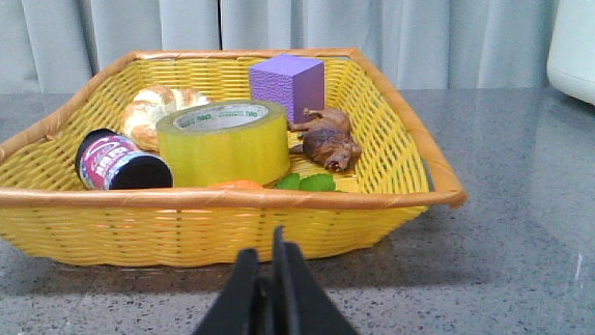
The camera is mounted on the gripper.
(1) Hey, is the pink label within 60 cm of your fingertips right now?
A: No
B: Yes
Solution: B
(2) Hey, is the purple cube within 19 cm of your fingertips right now?
A: No
B: Yes
Solution: A
(3) Hey, is the tape within 20 cm of your fingertips right now?
A: No
B: Yes
Solution: A
(4) Hey, is the yellow basket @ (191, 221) within 30 cm of your fingertips right now?
A: No
B: Yes
Solution: B
